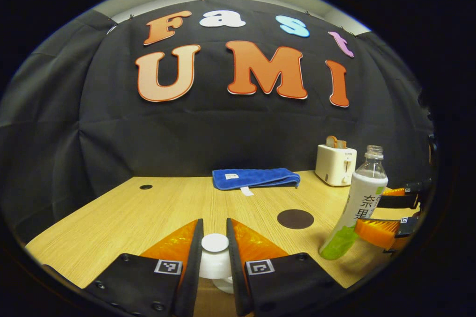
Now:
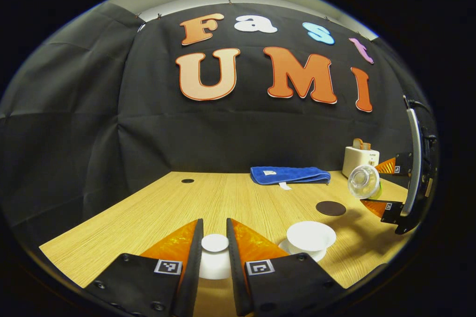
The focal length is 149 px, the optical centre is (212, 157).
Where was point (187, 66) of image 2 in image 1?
[146, 66]
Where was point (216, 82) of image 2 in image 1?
[173, 81]
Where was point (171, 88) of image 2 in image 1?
[130, 90]
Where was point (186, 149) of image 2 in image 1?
[145, 153]
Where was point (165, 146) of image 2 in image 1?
[125, 150]
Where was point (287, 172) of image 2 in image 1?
[251, 175]
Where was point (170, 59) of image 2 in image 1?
[131, 60]
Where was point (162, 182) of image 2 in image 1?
[120, 189]
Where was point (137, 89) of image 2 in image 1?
[97, 93]
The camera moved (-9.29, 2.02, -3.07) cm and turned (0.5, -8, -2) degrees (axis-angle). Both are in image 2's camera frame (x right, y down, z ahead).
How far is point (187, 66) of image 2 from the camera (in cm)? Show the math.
Same point in image 1: (146, 66)
Lens distortion: too large to triangulate
Depth by eye ≈ 61.1 cm
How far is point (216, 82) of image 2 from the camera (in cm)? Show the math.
Same point in image 1: (173, 81)
Lens distortion: too large to triangulate
Depth by eye ≈ 61.4 cm
